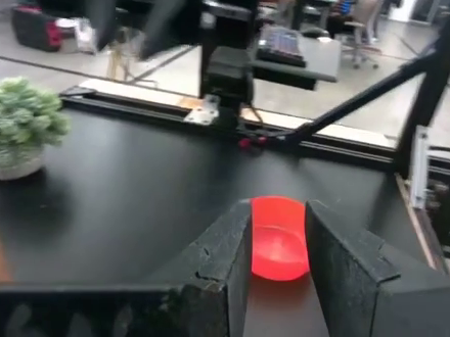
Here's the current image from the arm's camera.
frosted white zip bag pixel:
not in the image
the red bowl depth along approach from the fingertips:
30.0 cm
